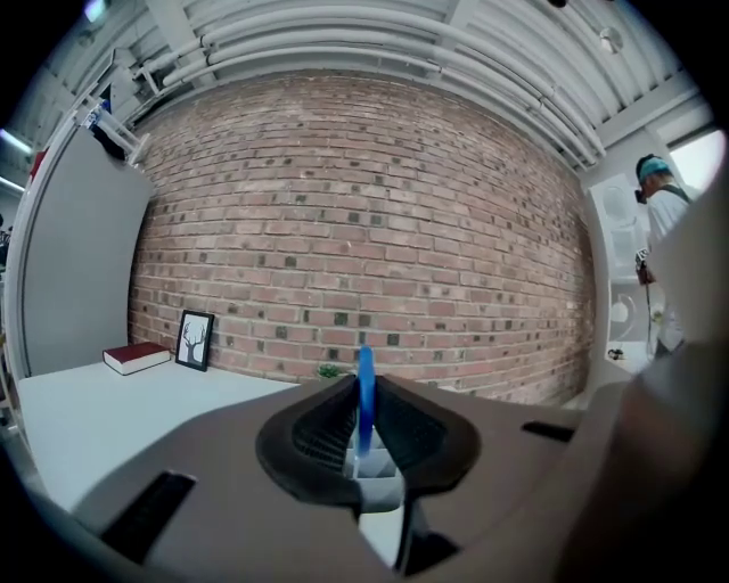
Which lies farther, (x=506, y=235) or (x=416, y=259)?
(x=506, y=235)

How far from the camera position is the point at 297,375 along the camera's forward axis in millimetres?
525

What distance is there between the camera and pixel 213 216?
0.524 metres

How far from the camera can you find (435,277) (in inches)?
23.62

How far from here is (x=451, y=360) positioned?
589 millimetres

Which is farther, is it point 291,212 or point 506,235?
point 506,235

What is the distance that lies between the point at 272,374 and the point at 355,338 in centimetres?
31.5

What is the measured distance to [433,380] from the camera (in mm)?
576

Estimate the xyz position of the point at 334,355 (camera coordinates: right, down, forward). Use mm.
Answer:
(-99, 212, 543)

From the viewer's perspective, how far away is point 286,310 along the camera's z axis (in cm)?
53.6

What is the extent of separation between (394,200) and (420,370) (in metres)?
0.638

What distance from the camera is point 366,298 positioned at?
1.859ft

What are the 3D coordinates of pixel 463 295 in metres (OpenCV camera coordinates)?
(0.379, 0.015, 0.609)

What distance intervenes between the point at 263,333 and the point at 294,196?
1.642 ft

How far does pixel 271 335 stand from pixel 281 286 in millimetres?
168

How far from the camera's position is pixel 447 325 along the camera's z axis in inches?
23.40

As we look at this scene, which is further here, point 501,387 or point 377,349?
point 501,387
